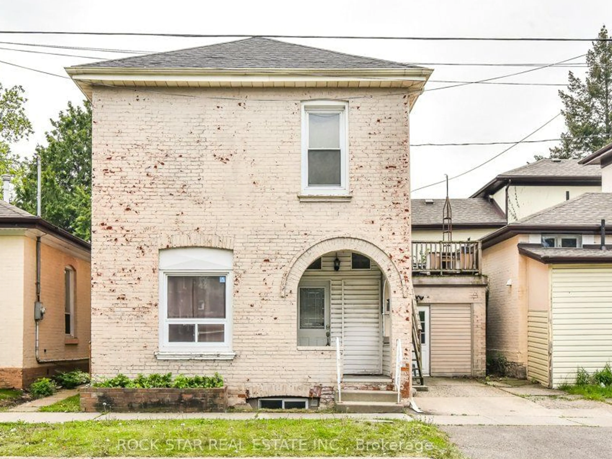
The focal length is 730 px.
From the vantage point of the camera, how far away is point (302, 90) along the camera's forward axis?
14.1 meters

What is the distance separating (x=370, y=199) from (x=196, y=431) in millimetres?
5693

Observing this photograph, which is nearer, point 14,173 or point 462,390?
point 462,390

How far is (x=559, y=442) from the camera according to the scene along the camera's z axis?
35.0 feet

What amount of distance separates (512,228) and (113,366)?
11364mm

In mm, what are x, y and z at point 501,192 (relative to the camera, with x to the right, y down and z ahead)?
(8357, -1607, 31843)

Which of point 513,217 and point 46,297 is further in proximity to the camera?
point 513,217

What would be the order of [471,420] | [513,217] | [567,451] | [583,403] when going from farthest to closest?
[513,217]
[583,403]
[471,420]
[567,451]

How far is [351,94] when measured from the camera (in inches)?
558

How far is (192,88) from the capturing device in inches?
551

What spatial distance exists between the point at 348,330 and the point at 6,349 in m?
7.22

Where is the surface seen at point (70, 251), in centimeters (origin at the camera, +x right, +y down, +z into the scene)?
(-621, 58, 1912)

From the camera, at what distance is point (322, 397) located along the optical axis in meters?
13.6

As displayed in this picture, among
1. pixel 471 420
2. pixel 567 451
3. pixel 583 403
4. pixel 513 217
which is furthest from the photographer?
pixel 513 217

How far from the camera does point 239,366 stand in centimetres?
1366

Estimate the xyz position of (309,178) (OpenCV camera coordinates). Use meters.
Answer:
(0.06, -0.98, 14.18)

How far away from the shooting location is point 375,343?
50.7 ft

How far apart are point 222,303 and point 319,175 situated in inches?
121

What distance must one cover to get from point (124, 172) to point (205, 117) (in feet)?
6.11

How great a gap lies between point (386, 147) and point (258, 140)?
2436 mm

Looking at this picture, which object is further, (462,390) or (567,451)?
(462,390)

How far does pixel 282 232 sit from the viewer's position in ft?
45.6

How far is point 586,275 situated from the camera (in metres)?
17.2
